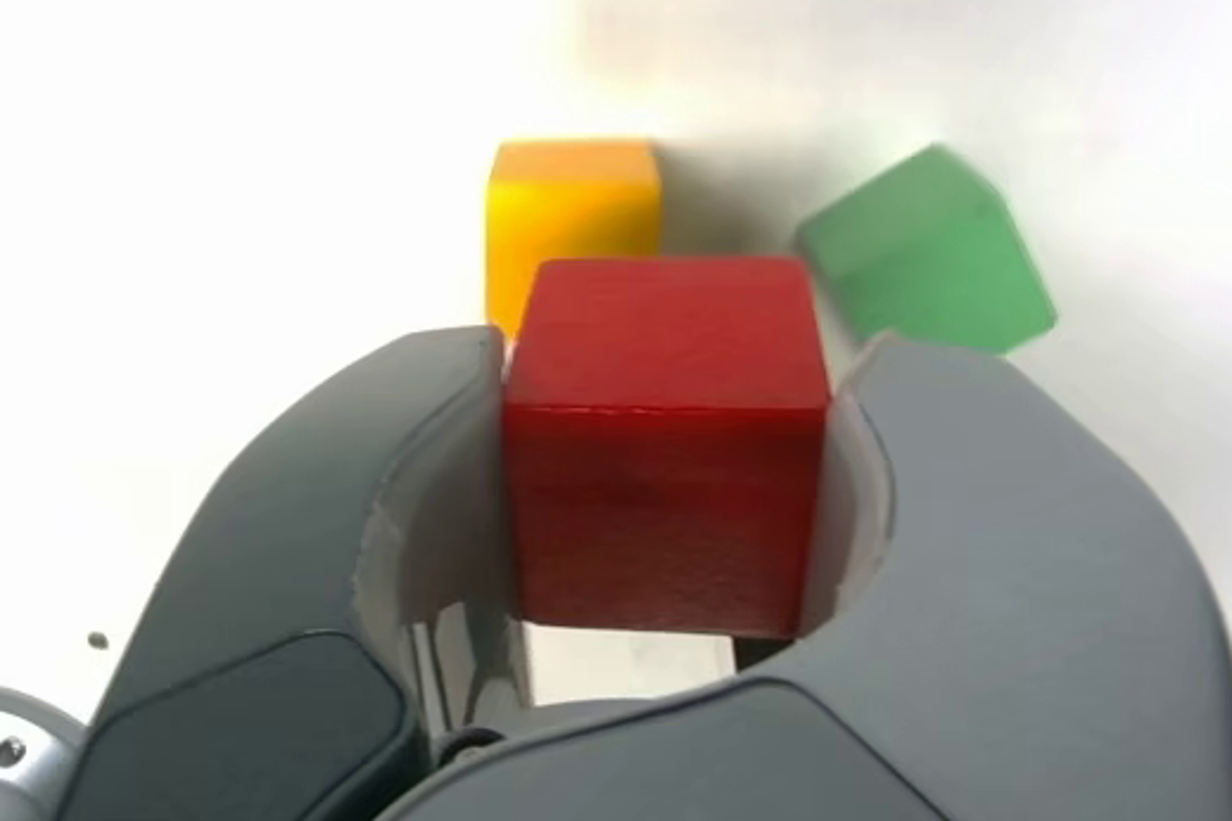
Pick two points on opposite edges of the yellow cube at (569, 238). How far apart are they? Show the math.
Actual span ≈ 3.8 cm
Edges: (487, 238), (658, 238)
Apparent span = 658 - 487 = 171 px
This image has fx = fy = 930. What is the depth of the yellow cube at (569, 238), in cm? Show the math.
Distance from the camera = focal length × actual span / apparent span = 930 × 3.8 / 171 = 20.7 cm
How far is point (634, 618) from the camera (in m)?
0.122
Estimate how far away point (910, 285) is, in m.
0.214
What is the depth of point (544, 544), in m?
0.118
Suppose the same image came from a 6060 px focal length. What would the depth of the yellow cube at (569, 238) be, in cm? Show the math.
Distance from the camera = focal length × actual span / apparent span = 6060 × 3.8 / 171 = 134.7 cm
